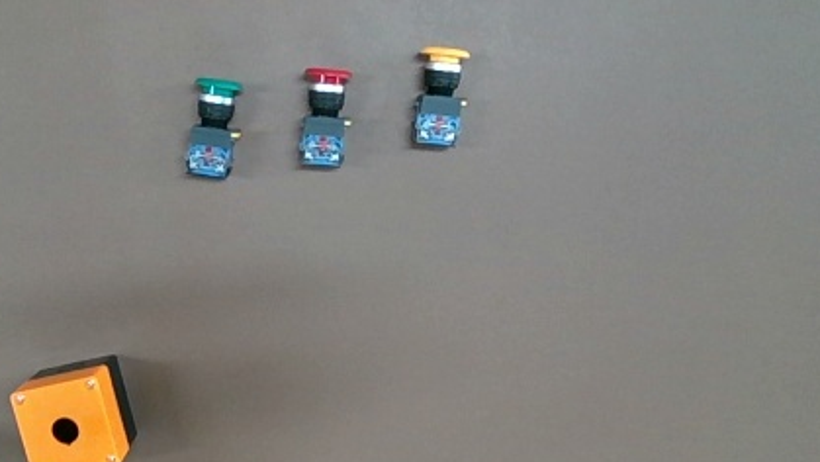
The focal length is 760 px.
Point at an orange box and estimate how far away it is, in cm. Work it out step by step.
Position in the image: (73, 415)
Opposite edges: (21, 434), (129, 406)
Apparent size = √((129 - 21)² + (434 - 406)²) = 112 px
True size ≈ 8.7 cm
Distance from the camera = focal length × true size / apparent size = 760 × 8.7 / 112 = 59.0 cm
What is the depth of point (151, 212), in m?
0.640
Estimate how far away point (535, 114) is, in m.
0.632
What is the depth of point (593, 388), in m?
0.664
